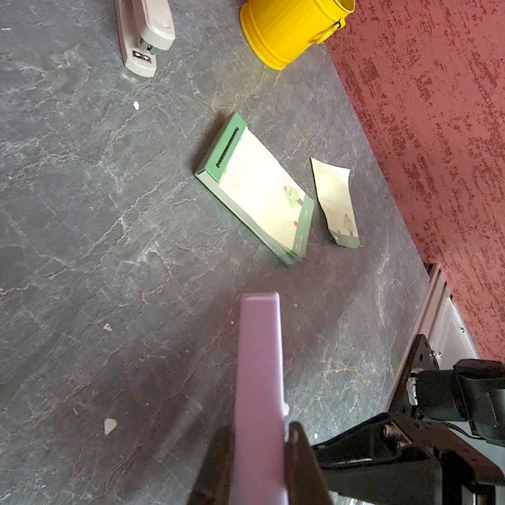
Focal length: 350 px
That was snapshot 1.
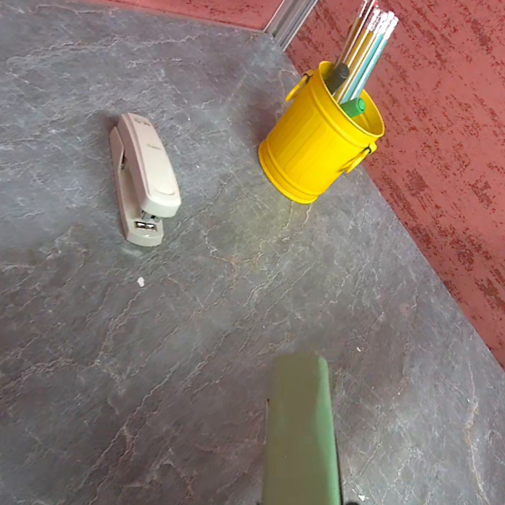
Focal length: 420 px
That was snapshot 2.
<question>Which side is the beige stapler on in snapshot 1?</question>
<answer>left</answer>
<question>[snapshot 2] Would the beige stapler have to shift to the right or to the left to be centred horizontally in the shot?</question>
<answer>right</answer>
